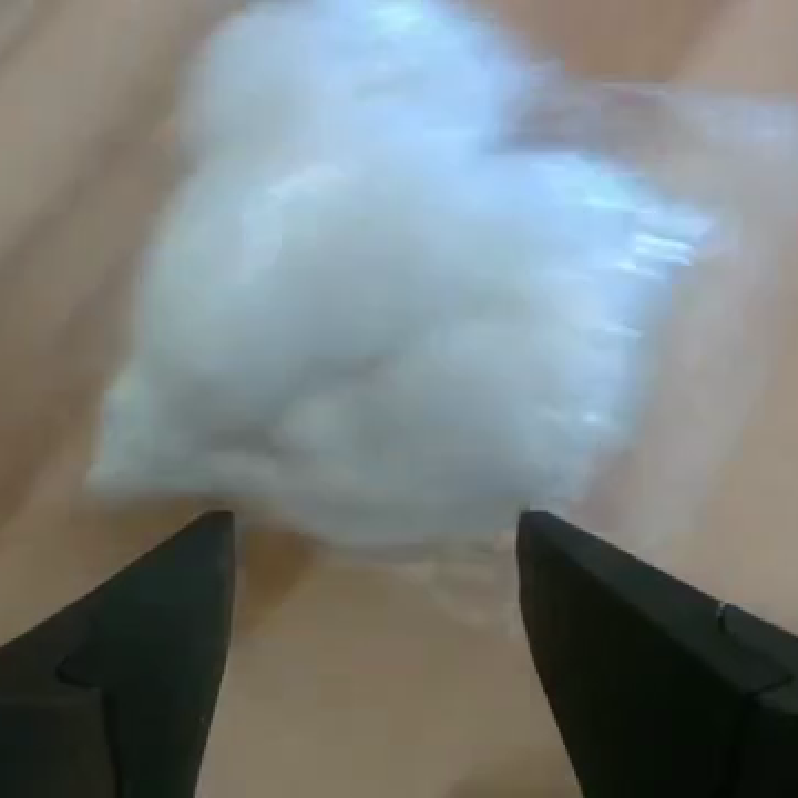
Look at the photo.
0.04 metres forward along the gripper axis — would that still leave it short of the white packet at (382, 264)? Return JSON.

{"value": false}

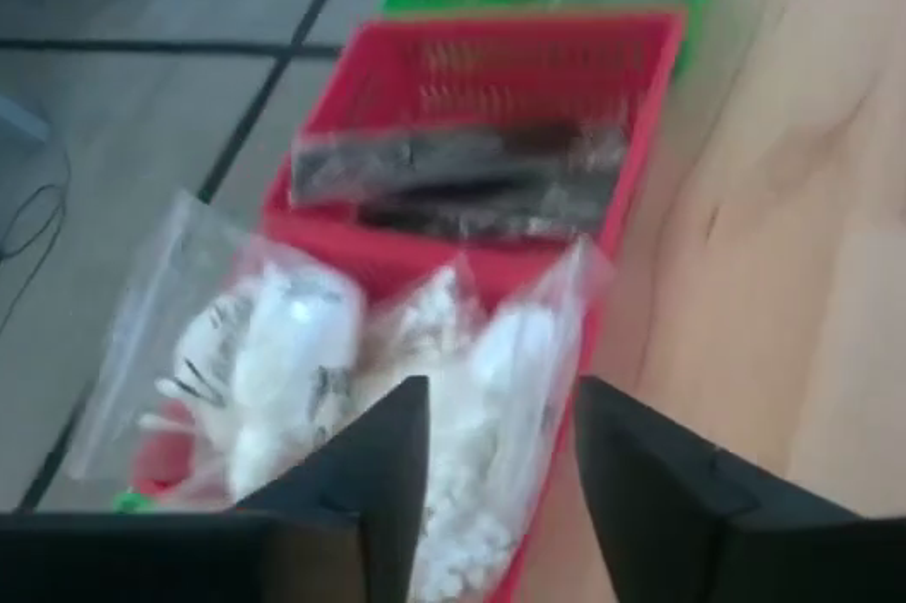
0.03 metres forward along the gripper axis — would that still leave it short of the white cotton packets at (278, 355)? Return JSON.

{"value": true}

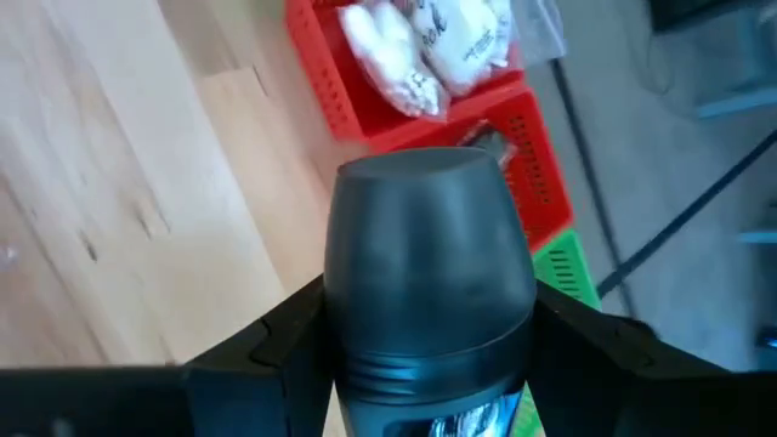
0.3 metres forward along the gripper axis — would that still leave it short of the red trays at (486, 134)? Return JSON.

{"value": false}

